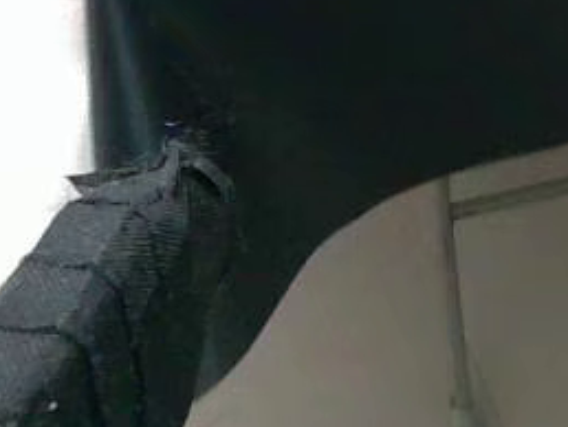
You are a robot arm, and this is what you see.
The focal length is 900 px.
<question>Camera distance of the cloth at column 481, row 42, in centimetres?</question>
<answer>Around 21.9 cm.</answer>
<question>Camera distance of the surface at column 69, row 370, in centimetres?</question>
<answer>Around 7.1 cm.</answer>
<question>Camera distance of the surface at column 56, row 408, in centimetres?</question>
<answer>Around 6.9 cm.</answer>
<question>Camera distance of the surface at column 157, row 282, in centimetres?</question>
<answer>Around 8.4 cm.</answer>
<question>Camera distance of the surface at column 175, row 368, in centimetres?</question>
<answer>Around 8.9 cm.</answer>
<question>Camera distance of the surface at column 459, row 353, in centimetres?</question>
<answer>Around 83.1 cm.</answer>
